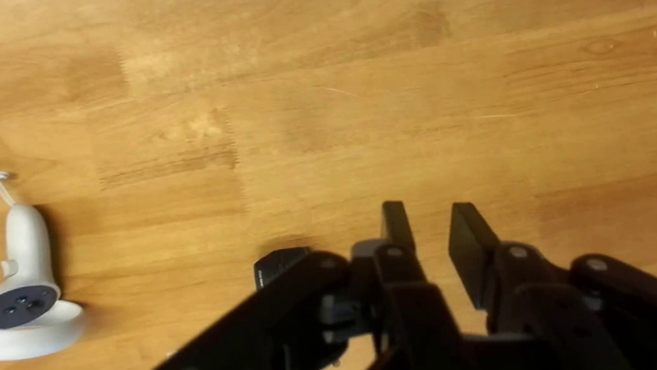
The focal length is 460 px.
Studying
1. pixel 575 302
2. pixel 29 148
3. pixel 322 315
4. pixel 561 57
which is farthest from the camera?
pixel 29 148

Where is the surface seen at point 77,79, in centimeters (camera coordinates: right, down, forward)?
(-22.9, -9.6, 42.8)

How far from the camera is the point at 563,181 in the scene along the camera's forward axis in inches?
17.18

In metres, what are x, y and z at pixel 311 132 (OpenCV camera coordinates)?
(-0.016, -0.049, 0.433)

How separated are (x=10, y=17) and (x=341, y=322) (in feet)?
1.486

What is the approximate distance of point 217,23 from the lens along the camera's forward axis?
1.361 feet

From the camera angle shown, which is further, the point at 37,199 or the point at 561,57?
the point at 37,199

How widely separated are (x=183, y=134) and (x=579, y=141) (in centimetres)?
37.3

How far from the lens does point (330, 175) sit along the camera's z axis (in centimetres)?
44.1

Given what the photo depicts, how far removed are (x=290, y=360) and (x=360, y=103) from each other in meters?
0.345

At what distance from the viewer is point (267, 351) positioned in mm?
92

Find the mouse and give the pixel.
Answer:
(277, 263)

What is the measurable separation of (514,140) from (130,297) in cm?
40.9

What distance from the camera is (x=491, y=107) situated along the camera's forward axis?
42.4 cm

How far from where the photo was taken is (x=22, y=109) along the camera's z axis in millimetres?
436

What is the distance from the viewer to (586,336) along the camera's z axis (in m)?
0.086

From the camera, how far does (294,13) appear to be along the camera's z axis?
41.1 centimetres

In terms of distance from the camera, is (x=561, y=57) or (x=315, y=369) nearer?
(x=315, y=369)
